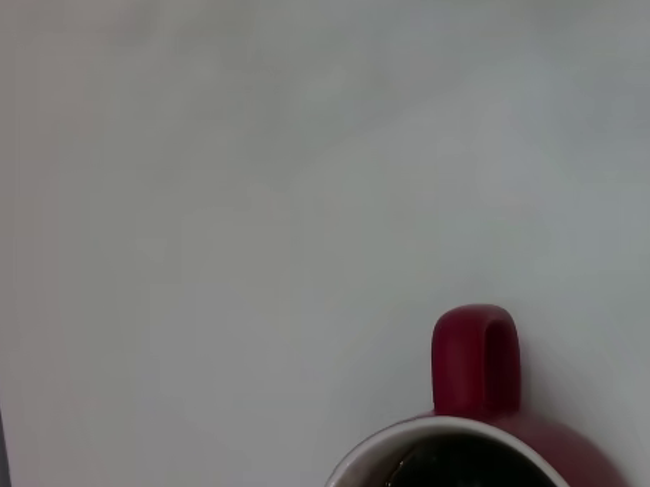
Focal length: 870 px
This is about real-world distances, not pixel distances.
From point (17, 274), how far is point (146, 32)? Tell me briefly.
Answer:
approx 0.134 m
Report the depth value at point (146, 32). Tell me briefly.
Answer:
Close to 0.430 m.
how far is it point (620, 343) to point (336, 63)
Tell me briefly.
Answer:
Estimated: 0.168 m.
checking depth order, point (277, 100) or point (16, 4) nearer the camera? Answer in a sentence.
Answer:
Point (277, 100) is closer.
Camera distance of point (156, 337)? Answer in a sentence.
Answer:
I'd say 0.384 m.
